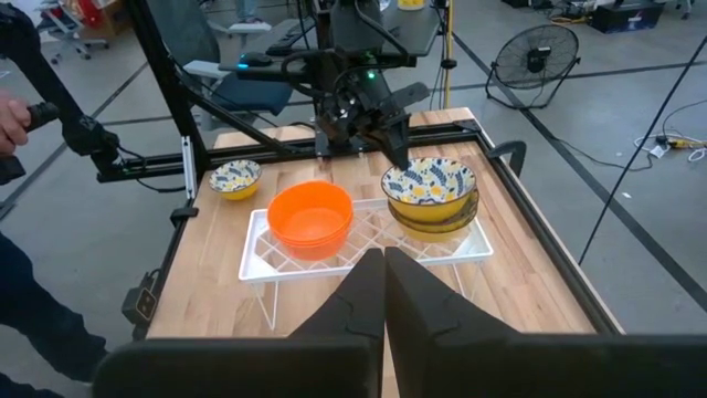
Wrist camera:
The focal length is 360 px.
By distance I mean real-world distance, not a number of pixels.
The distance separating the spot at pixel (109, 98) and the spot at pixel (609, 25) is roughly 5.13m.
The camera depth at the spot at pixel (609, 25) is 3.77m.
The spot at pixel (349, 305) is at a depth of 0.07m.
